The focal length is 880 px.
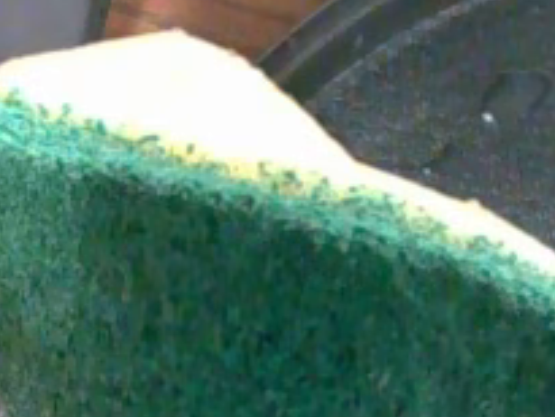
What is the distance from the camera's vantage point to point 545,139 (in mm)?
258

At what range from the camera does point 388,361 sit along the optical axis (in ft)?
0.205

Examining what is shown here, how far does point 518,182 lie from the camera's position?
0.841ft

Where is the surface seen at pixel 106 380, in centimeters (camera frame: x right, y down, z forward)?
(-1.2, 1.2, 6.2)

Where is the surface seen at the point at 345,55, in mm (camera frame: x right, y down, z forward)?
(18, -40, 243)

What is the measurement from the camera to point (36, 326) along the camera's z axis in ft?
0.207

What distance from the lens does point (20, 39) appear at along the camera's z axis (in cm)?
23.9

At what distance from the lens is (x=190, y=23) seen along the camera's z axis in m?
0.248

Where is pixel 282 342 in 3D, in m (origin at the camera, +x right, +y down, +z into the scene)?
(0.000, 0.009, 0.060)

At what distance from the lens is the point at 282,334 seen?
0.196 feet

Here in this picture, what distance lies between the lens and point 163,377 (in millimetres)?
60

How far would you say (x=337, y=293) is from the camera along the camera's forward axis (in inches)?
2.38
